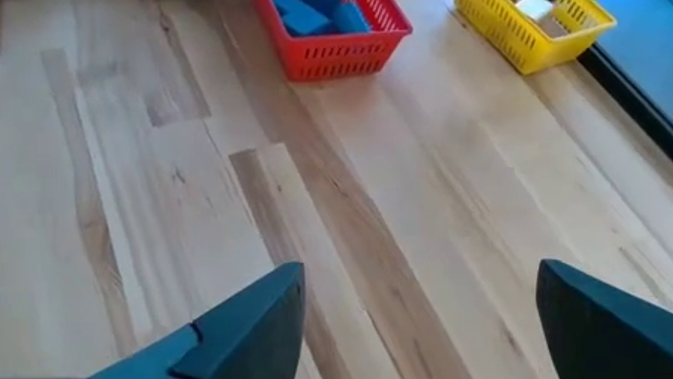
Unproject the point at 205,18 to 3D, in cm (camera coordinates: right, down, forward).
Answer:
(-11.8, -15.5, 45.4)

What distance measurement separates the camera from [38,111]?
36.3cm

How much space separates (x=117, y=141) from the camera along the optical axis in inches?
14.15

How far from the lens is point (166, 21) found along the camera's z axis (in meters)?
0.44

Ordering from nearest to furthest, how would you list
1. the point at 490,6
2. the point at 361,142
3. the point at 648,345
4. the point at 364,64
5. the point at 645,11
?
the point at 648,345 < the point at 361,142 < the point at 364,64 < the point at 490,6 < the point at 645,11

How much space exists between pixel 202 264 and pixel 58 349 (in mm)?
86

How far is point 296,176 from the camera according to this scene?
367 millimetres

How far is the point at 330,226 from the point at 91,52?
9.49 inches

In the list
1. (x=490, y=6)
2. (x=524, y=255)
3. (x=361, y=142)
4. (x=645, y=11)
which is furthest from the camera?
(x=645, y=11)

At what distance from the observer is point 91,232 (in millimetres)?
315

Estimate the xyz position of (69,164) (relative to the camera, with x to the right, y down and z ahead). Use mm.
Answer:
(-178, -16, 341)

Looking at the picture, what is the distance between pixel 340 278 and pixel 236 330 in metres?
0.25

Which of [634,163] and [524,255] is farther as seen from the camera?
[634,163]

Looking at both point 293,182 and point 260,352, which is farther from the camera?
point 293,182

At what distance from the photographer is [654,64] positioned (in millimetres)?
2214

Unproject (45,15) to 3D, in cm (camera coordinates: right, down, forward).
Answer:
(-23.8, -14.3, 42.1)

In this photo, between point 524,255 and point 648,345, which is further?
point 524,255

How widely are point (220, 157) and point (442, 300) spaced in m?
0.19

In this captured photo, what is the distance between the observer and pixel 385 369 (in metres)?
0.29

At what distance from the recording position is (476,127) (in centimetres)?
43.4

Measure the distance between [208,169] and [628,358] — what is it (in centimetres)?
32.2

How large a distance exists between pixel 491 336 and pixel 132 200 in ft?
0.84

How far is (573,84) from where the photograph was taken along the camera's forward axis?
19.70 inches
